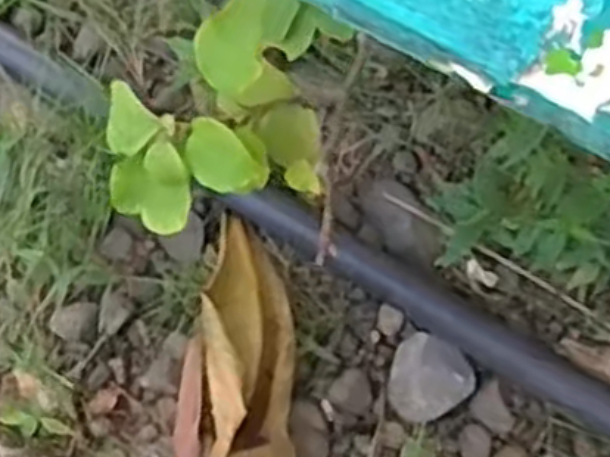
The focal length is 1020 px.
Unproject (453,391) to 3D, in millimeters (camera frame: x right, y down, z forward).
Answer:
(80, 89, 576)

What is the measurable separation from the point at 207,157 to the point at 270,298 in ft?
0.87

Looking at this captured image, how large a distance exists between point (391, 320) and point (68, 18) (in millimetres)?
282

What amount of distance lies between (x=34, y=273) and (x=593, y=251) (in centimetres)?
31.0

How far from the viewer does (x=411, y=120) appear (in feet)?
2.11

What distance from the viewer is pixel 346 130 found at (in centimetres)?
63.5

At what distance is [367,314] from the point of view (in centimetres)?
60.7

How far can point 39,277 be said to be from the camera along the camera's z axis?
1.892ft

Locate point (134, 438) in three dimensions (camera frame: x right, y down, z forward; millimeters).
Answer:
(-96, 118, 573)

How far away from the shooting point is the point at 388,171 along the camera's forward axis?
0.64 m

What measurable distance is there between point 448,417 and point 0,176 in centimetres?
29.2

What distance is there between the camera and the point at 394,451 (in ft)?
1.91

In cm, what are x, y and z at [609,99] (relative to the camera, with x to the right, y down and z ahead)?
(6.1, -2.6, 21.2)

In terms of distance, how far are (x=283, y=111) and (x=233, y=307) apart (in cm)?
24.0

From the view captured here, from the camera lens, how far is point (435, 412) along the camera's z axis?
1.875 ft

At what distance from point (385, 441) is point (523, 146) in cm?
17.9

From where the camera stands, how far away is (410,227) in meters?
0.62

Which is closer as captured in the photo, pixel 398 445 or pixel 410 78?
pixel 398 445

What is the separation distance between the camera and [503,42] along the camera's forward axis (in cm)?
21.5

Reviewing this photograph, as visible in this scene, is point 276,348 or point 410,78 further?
point 410,78
